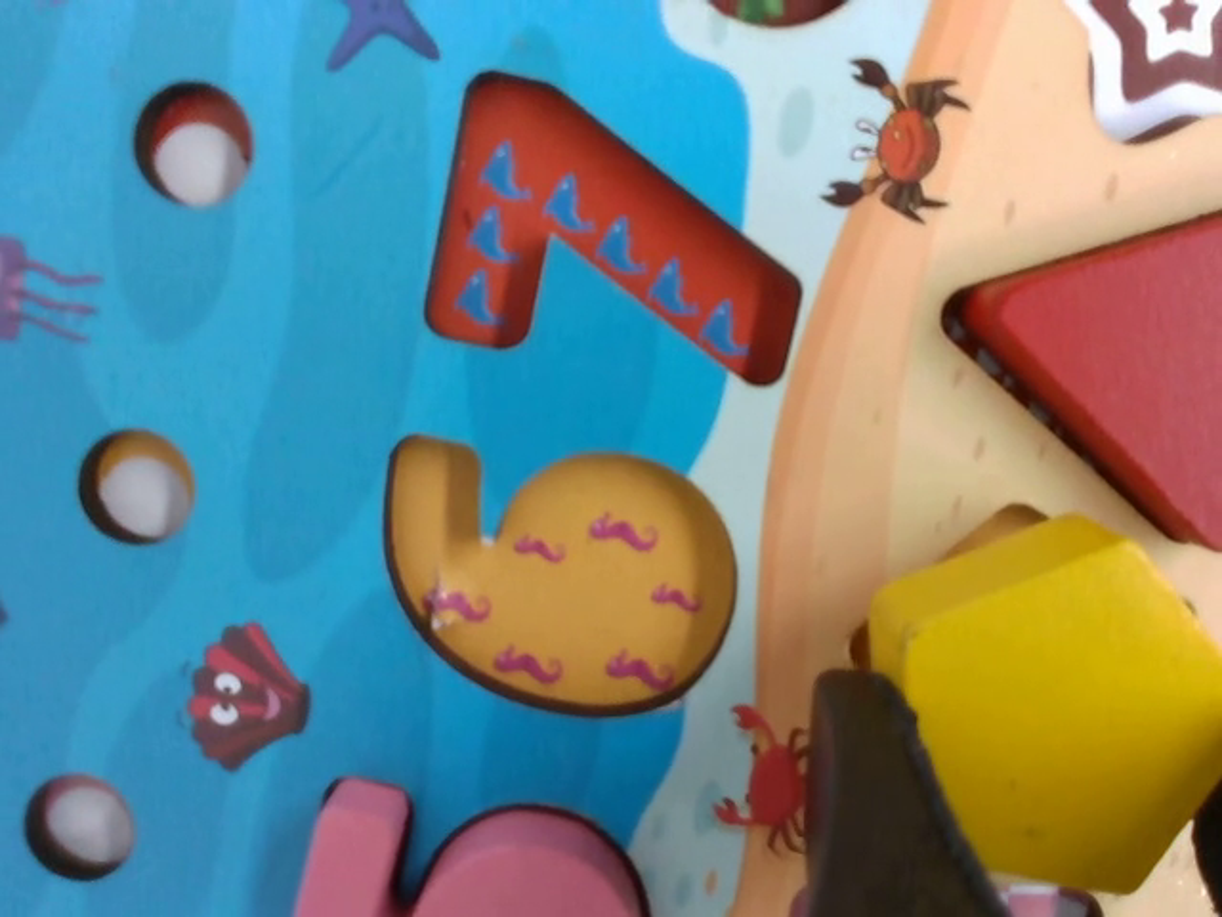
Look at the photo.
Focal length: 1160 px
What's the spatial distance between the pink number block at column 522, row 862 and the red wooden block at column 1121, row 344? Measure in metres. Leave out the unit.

0.086

